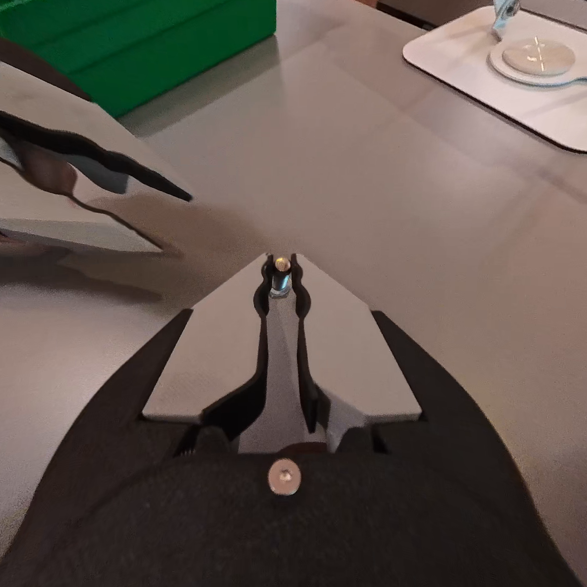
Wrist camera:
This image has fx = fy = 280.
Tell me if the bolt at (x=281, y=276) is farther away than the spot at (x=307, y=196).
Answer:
No.
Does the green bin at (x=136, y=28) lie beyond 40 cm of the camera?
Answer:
No.
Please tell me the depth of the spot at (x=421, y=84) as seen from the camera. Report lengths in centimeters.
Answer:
29.0 cm.
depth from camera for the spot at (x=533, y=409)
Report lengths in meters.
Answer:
0.162 m.
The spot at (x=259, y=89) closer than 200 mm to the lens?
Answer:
No.
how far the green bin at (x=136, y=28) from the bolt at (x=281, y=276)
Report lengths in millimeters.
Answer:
288 mm.
